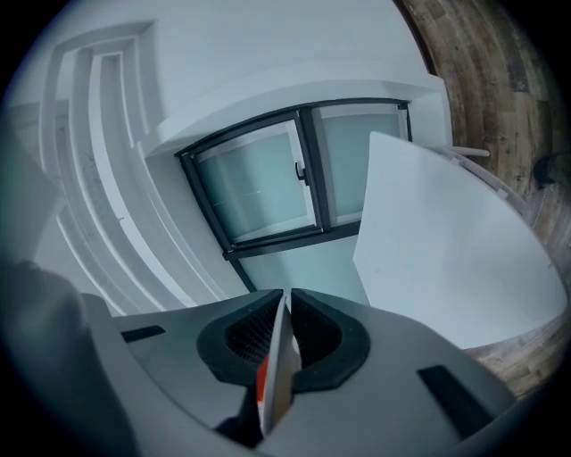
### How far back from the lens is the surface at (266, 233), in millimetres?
Roughly 1101 mm.

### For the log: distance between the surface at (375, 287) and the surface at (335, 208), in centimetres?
Roughly 62.2 cm.

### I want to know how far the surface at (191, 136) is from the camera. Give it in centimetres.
Roughly 56.7 cm.

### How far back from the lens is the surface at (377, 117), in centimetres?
Roughly 68.4 cm.

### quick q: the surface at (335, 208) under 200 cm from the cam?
Yep.

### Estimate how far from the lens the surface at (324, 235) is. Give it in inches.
Roughly 39.5 in.

